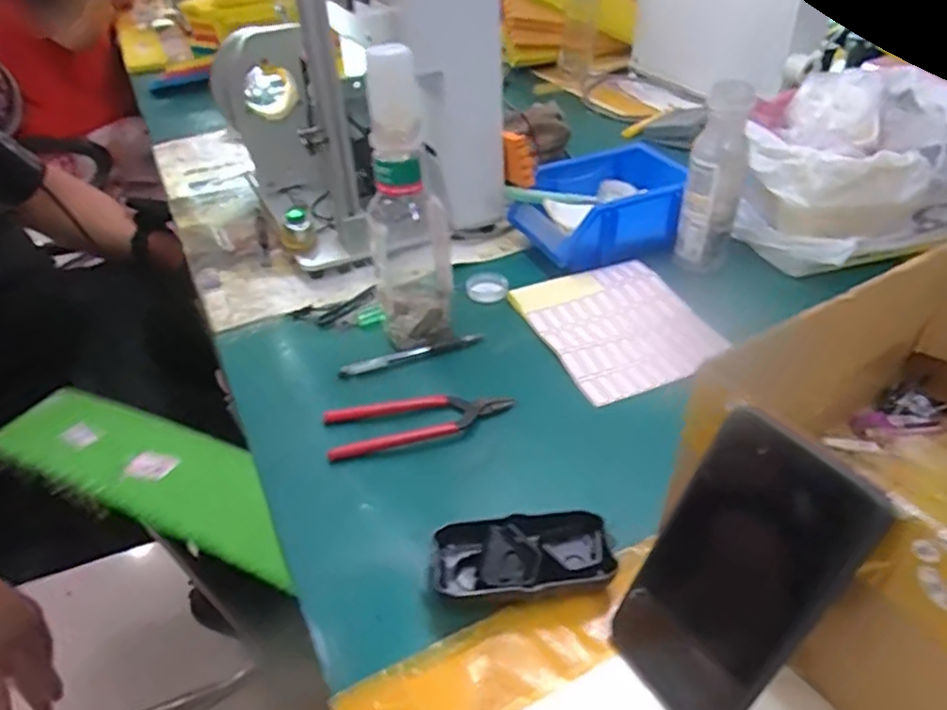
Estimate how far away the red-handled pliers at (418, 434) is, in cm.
50.0
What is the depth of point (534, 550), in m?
0.376
